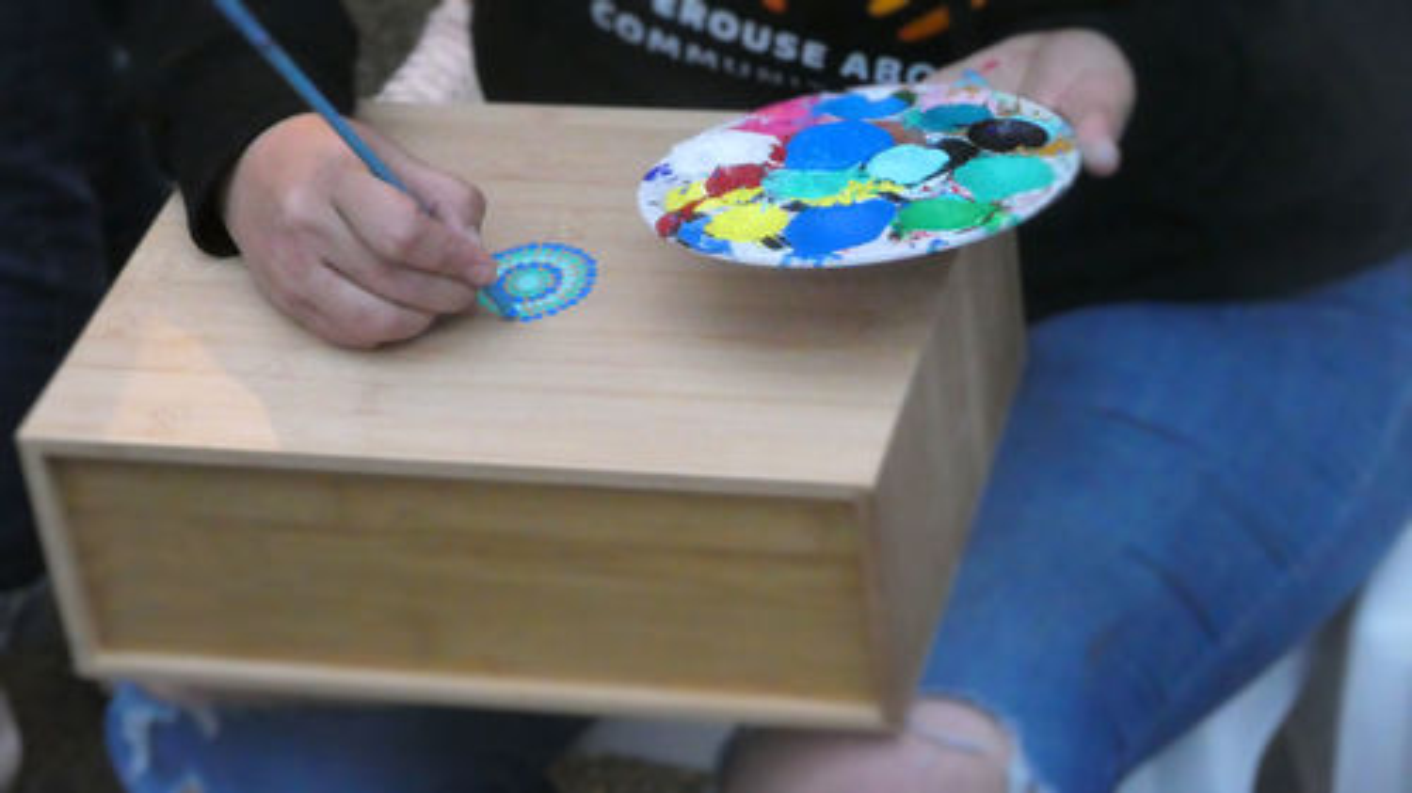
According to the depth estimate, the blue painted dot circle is one hundred fifty centimetres from the camera.
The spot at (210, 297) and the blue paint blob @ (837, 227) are thirty-one centimetres apart.
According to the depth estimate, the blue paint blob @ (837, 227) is one hundred forty-one centimetres from the camera.
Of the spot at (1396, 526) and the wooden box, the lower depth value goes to the wooden box.
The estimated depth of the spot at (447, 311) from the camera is one hundred forty-seven centimetres.
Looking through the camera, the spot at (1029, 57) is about one hundred fifty-six centimetres away.
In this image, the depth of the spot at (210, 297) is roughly one hundred fifty-two centimetres.
